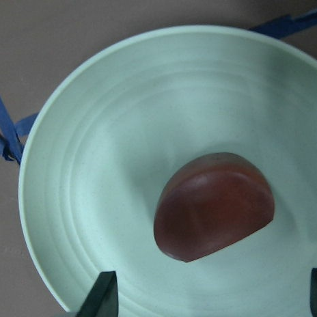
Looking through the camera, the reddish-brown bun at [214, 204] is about 14.8cm away.
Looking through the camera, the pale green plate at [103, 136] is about 18.3cm away.
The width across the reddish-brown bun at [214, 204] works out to 6.0cm.
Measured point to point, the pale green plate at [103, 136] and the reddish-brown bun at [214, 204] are 7.8cm apart.
